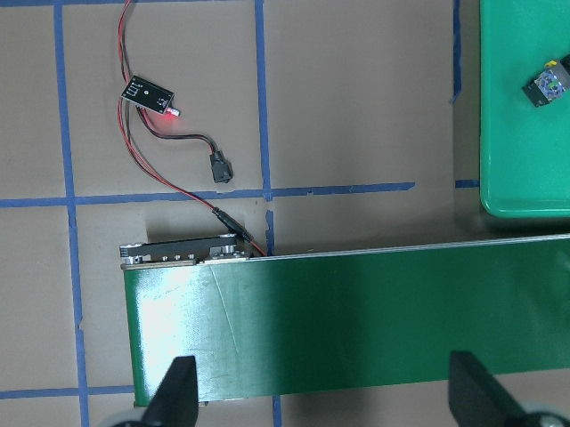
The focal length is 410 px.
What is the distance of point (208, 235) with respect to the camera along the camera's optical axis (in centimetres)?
51.2

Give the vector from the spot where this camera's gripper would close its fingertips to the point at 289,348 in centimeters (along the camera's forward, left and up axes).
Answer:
(28.6, 1.0, -8.7)

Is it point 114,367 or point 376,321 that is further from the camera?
point 114,367

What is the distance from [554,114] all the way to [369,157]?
242mm

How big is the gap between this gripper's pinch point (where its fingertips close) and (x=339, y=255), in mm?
288

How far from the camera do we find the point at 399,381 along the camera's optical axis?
17.84 inches

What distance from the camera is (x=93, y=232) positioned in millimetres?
506

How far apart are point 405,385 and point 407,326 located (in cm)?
12.9

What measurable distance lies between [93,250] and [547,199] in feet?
1.881

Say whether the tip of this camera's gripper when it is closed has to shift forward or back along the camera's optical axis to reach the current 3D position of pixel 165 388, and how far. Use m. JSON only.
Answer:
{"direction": "back", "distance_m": 0.038}

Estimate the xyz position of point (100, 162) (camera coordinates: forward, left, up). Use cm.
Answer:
(50.2, 22.7, 6.4)

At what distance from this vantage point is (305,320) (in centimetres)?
44.6

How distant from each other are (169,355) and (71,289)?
166mm

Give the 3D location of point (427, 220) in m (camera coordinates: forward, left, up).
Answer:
(0.524, -0.178, -0.006)

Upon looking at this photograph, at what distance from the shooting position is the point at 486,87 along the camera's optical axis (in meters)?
0.496

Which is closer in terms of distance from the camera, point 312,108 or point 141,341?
point 141,341

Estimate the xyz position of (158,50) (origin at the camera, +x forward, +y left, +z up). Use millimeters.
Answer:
(498, 156, 199)

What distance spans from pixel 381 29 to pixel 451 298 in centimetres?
33.1

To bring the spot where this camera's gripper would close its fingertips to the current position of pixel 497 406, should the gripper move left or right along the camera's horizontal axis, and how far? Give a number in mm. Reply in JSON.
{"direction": "right", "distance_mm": 44}

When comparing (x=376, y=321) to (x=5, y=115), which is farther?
(x=5, y=115)

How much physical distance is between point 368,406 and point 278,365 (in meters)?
0.165

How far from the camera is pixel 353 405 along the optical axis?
530 millimetres

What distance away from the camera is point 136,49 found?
0.497m

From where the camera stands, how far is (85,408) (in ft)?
1.696

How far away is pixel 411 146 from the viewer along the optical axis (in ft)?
1.701
